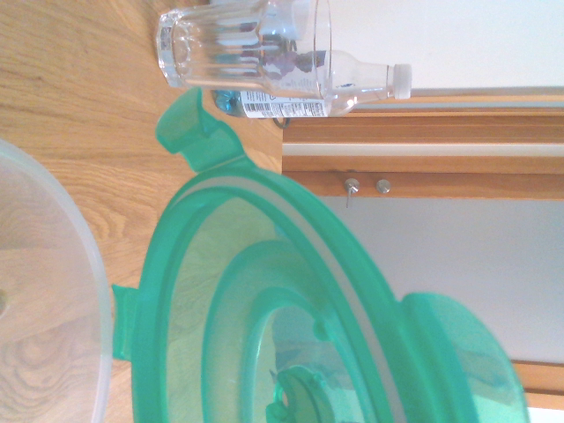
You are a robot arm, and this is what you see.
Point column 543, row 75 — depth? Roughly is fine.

100 cm

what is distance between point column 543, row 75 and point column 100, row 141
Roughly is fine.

90 cm

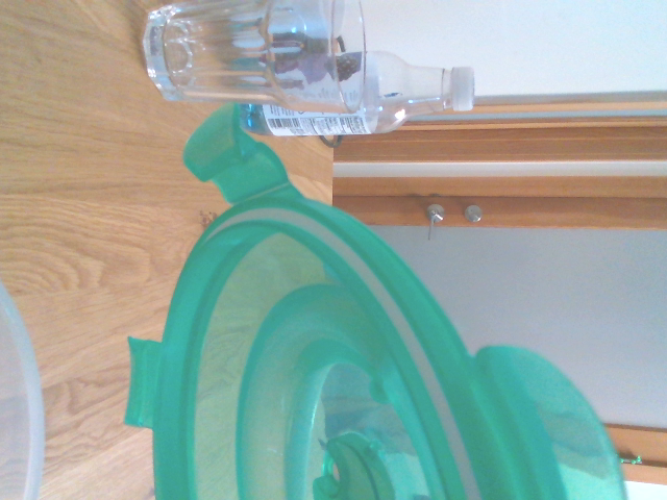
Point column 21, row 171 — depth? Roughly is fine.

32 cm

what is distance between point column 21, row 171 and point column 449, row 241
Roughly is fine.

208 cm

